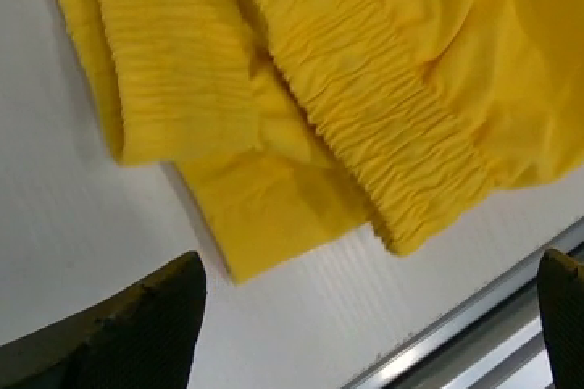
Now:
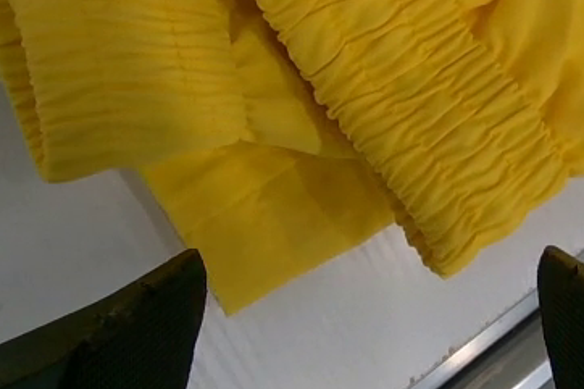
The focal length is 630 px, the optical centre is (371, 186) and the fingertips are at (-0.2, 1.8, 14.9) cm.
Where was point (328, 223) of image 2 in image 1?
[314, 219]
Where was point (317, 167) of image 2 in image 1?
[307, 176]
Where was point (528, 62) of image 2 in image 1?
[462, 100]
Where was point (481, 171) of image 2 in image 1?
[426, 175]
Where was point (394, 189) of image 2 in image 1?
[363, 185]
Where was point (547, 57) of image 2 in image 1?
[476, 98]
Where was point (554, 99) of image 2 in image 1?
[482, 128]
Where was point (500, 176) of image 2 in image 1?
[440, 180]
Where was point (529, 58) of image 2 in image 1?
[463, 98]
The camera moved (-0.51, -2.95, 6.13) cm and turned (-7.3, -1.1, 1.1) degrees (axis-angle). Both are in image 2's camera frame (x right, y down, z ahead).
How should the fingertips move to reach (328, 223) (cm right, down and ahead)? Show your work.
Same point in image 1: (314, 219)
Lens distortion: small
Corrected for the turn = (314, 219) rotated by (7.3, 1.1, -1.1) degrees = (326, 140)
Disparity in y = 140 - 223 = -83 px
Pixels from centre = 140 - 186 = -46 px
Depth = (focal length * move down - pixels from centre * move ahead) / disparity = (630 * (-2.95) - (-46) * 6.13) / (-83) = (-1858.5 - (-281.98)) / (-83) = -1576.52 / (-83) = 19.0 cm
Right of the camera = (x - centre x) * depth / focal length = (328 - 371) * 19.0 / 630 = -1.3 cm
Down from the camera = (y - centre y) * depth / focal length = (223 - 186) * 19.0 / 630 = 1.1 cm
Offset = (right, down, depth) - fingertips = (-1.3, 1.1, 19.0) - (-0.2, 1.8, 14.9) = (-1.1, -0.7, 4.1) cm
Would closing now pinch that exact spot? no
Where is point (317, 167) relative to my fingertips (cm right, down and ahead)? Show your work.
Same point in image 1: (307, 176)
Lens distortion: small
Corrected for the turn = (307, 176) rotated by (7.3, 1.1, -1.1) degrees = (318, 96)
Disparity in y = 96 - 167 = -71 px
Pixels from centre = 96 - 186 = -90 px
Depth = (focal length * move down - pixels from centre * move ahead) / disparity = (630 * (-2.95) - (-90) * 6.13) / (-71) = (-1858.5 - (-551.7)) / (-71) = -1306.8 / (-71) = 18.4 cm
Right of the camera = (x - centre x) * depth / focal length = (317 - 371) * 18.4 / 630 = -1.6 cm
Down from the camera = (y - centre y) * depth / focal length = (167 - 186) * 18.4 / 630 = -0.6 cm
Offset = (right, down, depth) - fingertips = (-1.6, -0.6, 18.4) - (-0.2, 1.8, 14.9) = (-1.4, -2.4, 3.5) cm
Would closing now pinch that exact spot? no
